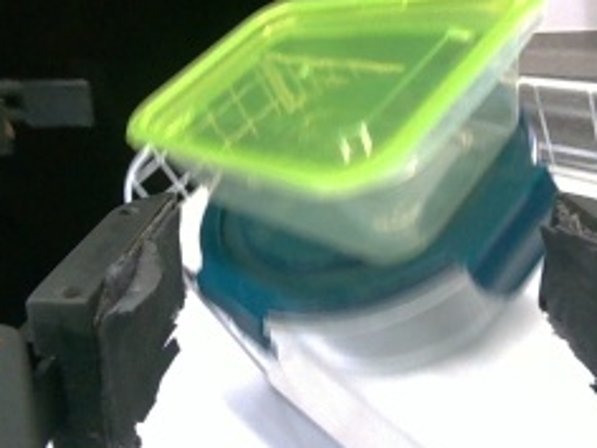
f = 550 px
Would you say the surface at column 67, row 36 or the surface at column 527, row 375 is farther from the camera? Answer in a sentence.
Between the surface at column 67, row 36 and the surface at column 527, row 375, the more distant from the lens is the surface at column 67, row 36.
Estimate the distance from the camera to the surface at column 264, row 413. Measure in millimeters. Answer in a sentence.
Seen from the camera, the surface at column 264, row 413 lies at a depth of 503 millimeters.
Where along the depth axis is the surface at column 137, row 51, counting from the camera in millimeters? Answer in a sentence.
The surface at column 137, row 51 has a depth from the camera of 1200 millimeters.
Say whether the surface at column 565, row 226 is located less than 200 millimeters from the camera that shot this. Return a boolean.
True
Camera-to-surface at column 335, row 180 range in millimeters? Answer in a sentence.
The camera's distance to the surface at column 335, row 180 comes out to 149 millimeters.
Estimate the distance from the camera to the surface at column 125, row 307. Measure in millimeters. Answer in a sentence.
The camera sees the surface at column 125, row 307 at a depth of 77 millimeters.
